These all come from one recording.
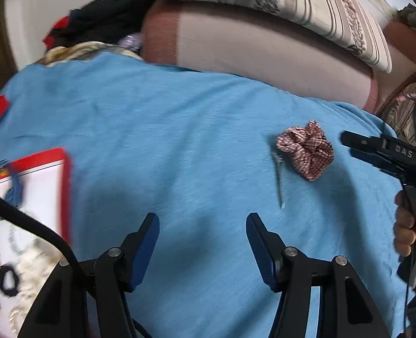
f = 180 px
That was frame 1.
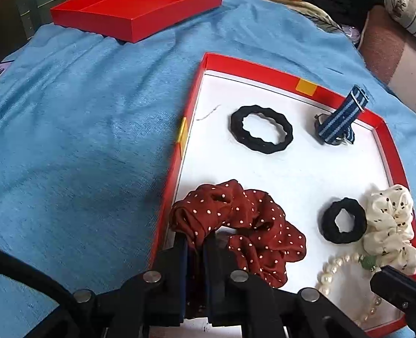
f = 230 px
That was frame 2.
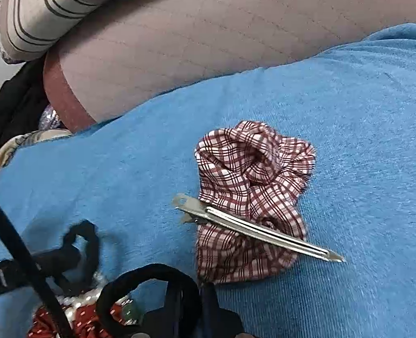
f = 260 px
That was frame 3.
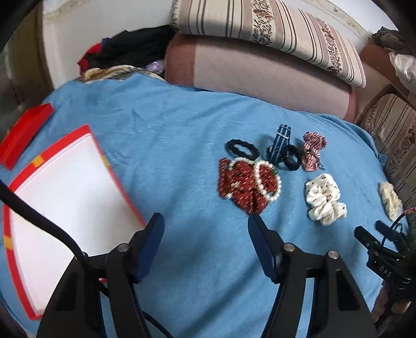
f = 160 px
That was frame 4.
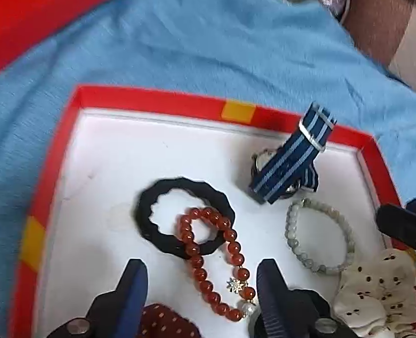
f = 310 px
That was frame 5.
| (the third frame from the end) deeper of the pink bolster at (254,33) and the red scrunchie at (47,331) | pink bolster |
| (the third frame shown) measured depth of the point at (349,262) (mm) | 108 |
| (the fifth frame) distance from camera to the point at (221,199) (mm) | 196 |
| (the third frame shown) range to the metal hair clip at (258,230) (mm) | 112 |
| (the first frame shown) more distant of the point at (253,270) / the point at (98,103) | point at (98,103) |
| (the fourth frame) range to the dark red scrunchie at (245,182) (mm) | 212 |
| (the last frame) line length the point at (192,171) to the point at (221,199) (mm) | 31 |
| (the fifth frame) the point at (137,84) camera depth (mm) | 258 |
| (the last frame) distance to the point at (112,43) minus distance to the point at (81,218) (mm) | 124 |
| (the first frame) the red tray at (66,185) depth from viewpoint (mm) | 158 |
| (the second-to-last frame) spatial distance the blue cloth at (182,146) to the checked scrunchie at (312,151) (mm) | 243 |
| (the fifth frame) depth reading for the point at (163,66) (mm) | 287 |
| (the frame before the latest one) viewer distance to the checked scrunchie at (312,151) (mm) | 254 |
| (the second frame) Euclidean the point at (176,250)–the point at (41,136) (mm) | 164 |
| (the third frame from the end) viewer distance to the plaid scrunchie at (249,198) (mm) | 122 |
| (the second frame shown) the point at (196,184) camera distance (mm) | 167 |
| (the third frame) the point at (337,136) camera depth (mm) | 170 |
